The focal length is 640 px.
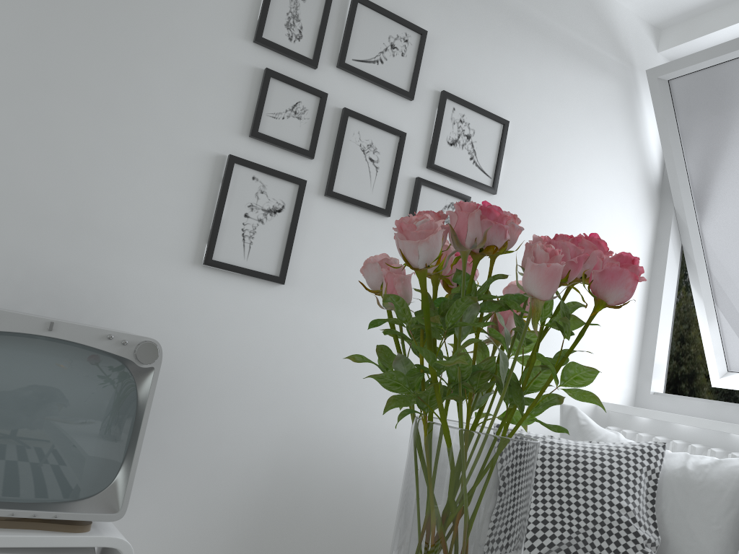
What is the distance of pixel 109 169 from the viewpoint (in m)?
1.58

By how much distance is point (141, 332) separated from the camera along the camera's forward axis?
1.61 m

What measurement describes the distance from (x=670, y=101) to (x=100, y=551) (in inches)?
96.2

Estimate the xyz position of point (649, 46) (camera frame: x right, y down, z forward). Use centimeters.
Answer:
(116, -95, 265)

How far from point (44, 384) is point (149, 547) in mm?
656

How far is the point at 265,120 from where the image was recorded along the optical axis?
1779 millimetres

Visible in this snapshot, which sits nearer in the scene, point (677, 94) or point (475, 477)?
point (475, 477)

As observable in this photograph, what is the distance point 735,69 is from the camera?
7.48 feet

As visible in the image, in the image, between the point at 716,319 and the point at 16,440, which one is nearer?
the point at 16,440

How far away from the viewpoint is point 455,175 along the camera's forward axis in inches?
82.7

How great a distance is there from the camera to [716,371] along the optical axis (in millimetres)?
2648

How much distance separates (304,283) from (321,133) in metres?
0.44

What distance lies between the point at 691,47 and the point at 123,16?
2.18m

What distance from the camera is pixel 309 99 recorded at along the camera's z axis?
1.85 metres

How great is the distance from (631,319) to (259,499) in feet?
5.30

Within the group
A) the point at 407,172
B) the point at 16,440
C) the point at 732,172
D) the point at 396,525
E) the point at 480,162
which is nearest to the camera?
the point at 396,525

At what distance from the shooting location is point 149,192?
5.33ft

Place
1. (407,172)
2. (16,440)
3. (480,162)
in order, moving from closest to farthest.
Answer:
(16,440)
(407,172)
(480,162)

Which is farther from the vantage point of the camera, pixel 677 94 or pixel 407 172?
pixel 677 94

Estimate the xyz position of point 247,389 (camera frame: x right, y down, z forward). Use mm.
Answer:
(-331, 307, 1741)

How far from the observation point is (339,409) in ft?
6.17

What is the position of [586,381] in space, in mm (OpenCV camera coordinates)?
(249, 120, 734)

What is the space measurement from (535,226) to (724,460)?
0.96 m
